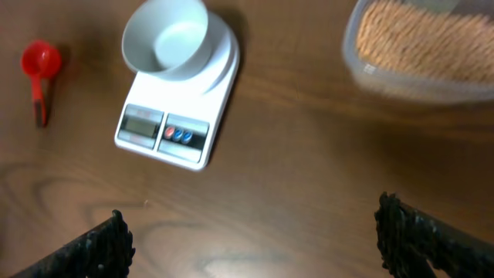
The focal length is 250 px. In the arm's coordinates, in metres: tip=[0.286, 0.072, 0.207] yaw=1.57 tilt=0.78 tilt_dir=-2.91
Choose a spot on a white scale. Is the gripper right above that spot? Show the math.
White scale: at (170, 118)
Going straight down, the gripper lands at: (285, 224)
Offset right in the image: about -0.149 m
Offset up in the image: about 0.137 m
Image right, in the arm's axes = (cos(yaw), sin(yaw)) = (cos(1.57), sin(1.57)) = (0.001, 1.000)
Image up, in the arm's axes = (-sin(yaw), cos(yaw)) = (-1.000, 0.001)
Move = offset right * image right + offset up * image up = -0.149 * (0.001, 1.000) + 0.137 * (-1.000, 0.001) = (-0.137, -0.149) m
Goal = tip + move = (0.286, 0.072) + (-0.137, -0.149) = (0.149, -0.077) m
Length of the move = sqrt((-0.137)^2 + (-0.149)^2) = 0.202 m
Lined up (within 0.02 m)? 0.202 >= 0.02, so no
